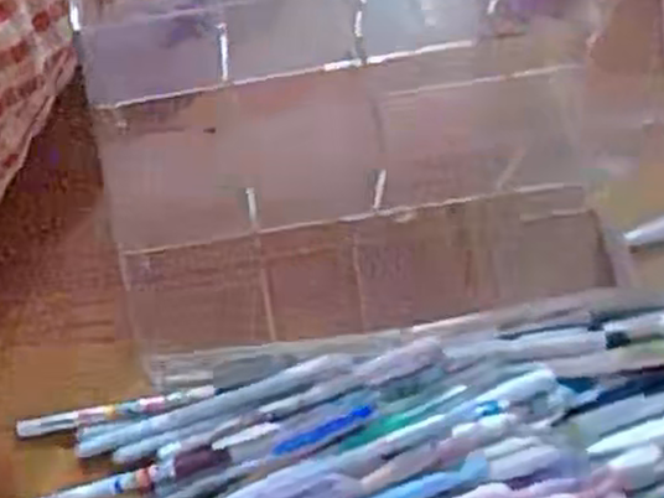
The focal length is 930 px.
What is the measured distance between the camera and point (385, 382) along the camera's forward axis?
0.46 meters

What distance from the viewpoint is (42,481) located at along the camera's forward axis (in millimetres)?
492

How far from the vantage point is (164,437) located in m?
0.48

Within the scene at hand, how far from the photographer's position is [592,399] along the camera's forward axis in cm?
48.4

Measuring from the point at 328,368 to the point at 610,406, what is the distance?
0.14 metres

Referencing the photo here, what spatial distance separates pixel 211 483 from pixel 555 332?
7.39 inches

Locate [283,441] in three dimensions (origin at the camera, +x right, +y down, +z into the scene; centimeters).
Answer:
(-2.5, 9.4, 46.0)

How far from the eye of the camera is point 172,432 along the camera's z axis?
1.571 feet

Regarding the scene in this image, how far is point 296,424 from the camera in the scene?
46.2 centimetres

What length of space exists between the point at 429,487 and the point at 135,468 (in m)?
0.15

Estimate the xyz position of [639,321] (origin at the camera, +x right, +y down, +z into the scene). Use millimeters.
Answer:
(149, 35, 487)

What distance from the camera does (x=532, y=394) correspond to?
461 mm

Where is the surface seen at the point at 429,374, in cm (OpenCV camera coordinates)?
(4.5, 5.9, 45.7)

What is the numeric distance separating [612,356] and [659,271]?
0.07m

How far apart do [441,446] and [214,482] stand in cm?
11.3

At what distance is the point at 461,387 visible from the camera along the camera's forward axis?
1.493 ft

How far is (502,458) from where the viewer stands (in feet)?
1.44
